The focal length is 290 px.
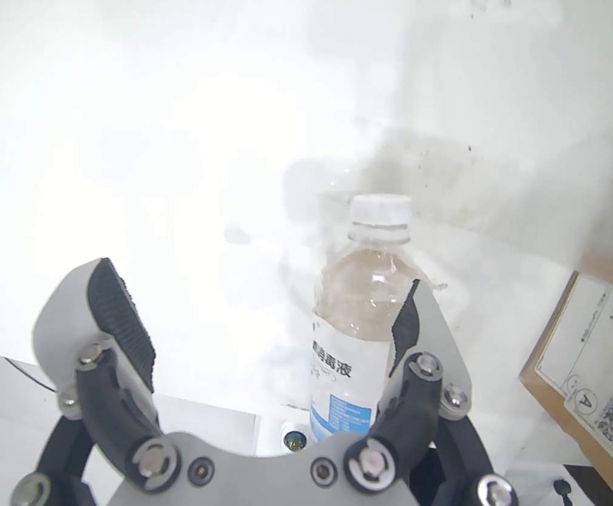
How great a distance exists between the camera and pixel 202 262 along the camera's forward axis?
0.648 ft

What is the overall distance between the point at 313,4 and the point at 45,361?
7.93 inches

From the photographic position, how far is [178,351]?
22.1cm

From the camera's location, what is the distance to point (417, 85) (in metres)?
0.167

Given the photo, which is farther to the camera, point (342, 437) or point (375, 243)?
point (375, 243)

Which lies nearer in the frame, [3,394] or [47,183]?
[47,183]

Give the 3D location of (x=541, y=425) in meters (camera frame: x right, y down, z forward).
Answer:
(0.197, 0.143, 0.244)

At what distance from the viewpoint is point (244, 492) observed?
51 millimetres

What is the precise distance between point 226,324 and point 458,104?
20.3cm

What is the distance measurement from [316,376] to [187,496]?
12.5 centimetres

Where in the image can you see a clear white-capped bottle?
[361, 309]

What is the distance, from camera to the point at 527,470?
104.9 cm

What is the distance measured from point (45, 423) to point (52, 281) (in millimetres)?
1449

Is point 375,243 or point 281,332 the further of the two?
point 281,332

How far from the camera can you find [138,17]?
152 mm

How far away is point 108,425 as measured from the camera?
6.0 centimetres

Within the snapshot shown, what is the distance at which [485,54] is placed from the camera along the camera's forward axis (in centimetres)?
16.3

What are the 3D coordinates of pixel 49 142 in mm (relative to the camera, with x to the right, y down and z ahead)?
(-173, -76, 170)
